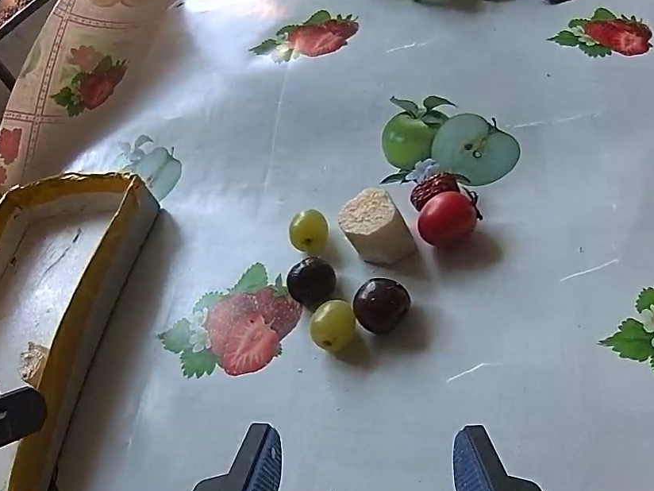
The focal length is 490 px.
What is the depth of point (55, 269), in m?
0.356
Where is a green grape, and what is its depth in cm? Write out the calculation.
Pixel: (335, 318)
Opposite edges: (320, 345), (347, 303)
Apparent size = √((347 − 320)² + (345 − 303)²) = 50 px
True size ≈ 2.5 cm
Depth = focal length × true size ÷ apparent size = 490 × 2.5 ÷ 50 = 24.5 cm
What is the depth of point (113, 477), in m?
0.246
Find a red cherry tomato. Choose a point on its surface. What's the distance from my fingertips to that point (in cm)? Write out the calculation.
Where the fingertips would meet: at (367, 446), depth ≈ 12.9 cm
Red cherry tomato: at (450, 218), depth ≈ 25.7 cm
Ahead = object depth − fingertip depth = 25.7 − 12.9 = 12.8 cm
Right of the fingertips ≈ 4.6 cm
Down from the fingertips ≈ -8.7 cm
Distance = √(ahead² + right² + down²) = √(12.8² + 4.6² + (-8.7)²) = 16.1 cm
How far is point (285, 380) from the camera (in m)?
0.254
